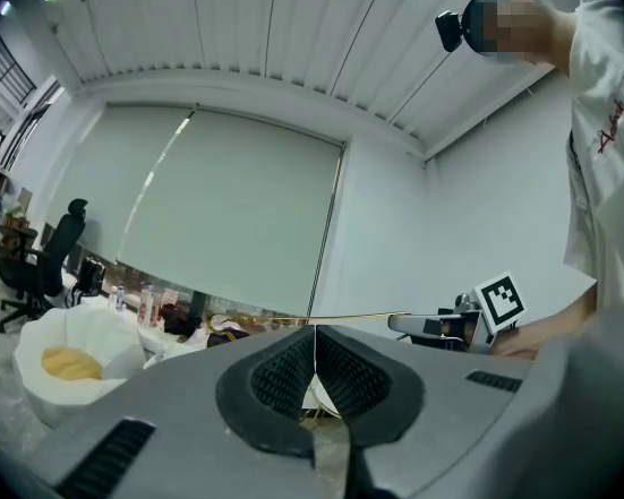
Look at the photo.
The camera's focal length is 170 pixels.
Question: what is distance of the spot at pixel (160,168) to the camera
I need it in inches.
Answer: Depth: 47.2in.

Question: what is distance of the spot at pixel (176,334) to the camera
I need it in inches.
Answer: Depth: 38.4in.

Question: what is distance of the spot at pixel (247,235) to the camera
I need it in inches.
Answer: Depth: 52.3in.

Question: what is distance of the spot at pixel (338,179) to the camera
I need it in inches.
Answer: Depth: 62.9in.

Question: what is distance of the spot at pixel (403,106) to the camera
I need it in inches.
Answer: Depth: 51.4in.

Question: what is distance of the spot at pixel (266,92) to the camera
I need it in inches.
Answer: Depth: 49.5in.

